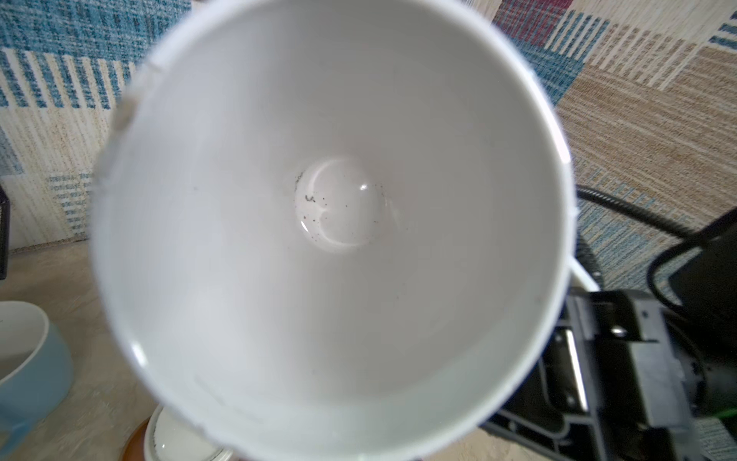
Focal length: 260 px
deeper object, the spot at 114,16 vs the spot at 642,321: The spot at 114,16.
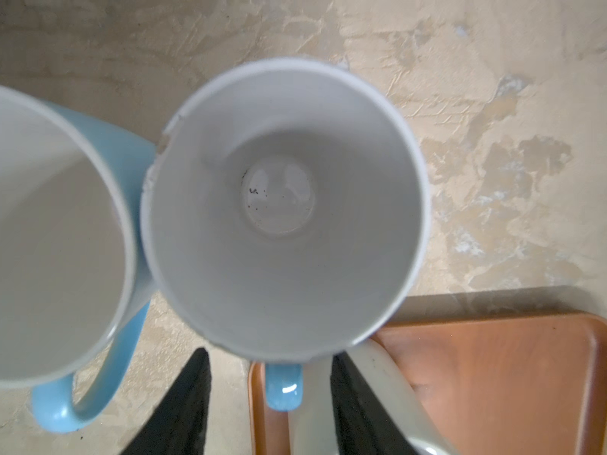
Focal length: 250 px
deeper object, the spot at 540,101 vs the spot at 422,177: The spot at 540,101.
